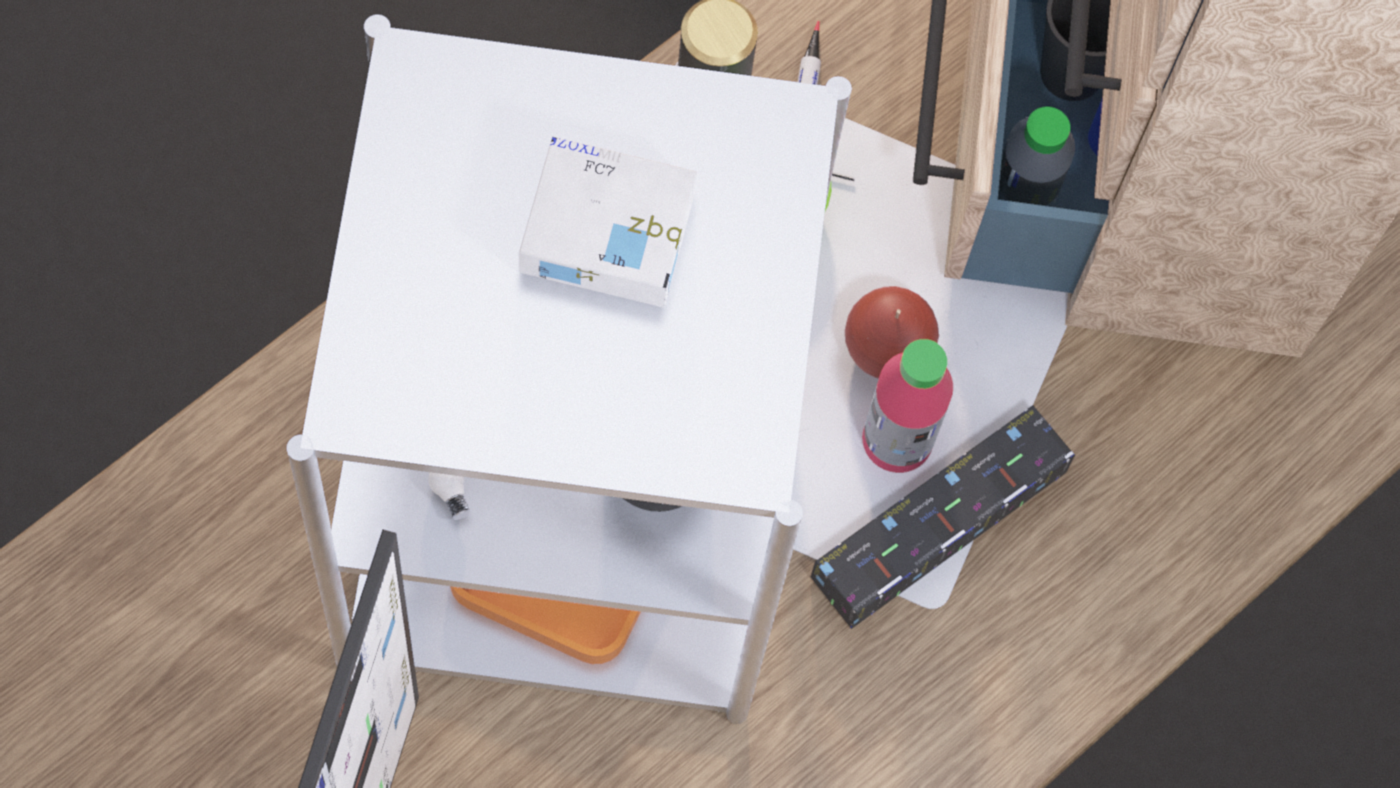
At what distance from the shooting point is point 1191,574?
203.9 cm

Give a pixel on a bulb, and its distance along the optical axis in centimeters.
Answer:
(450, 493), 177.9 centimeters

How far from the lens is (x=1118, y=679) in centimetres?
200.9

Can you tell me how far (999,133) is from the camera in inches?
78.90

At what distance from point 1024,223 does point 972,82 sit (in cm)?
13.3

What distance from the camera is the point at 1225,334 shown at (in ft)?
6.822

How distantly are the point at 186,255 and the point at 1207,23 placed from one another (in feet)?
5.455

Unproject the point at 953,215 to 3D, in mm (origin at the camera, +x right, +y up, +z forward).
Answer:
(181, 127, 2083)

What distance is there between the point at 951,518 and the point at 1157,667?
17.7 cm

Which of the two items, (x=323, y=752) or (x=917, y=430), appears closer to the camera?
(x=323, y=752)

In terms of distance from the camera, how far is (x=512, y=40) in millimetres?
3220

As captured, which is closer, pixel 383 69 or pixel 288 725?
pixel 383 69

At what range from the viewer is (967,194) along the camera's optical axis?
78.46 inches

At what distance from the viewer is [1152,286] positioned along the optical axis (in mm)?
2019

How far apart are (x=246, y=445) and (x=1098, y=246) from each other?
1.980ft

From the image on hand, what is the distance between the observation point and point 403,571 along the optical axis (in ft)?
5.831

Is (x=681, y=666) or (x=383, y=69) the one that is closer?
(x=383, y=69)

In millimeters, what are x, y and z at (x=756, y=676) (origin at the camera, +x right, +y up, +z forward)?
(36, -181, 1875)
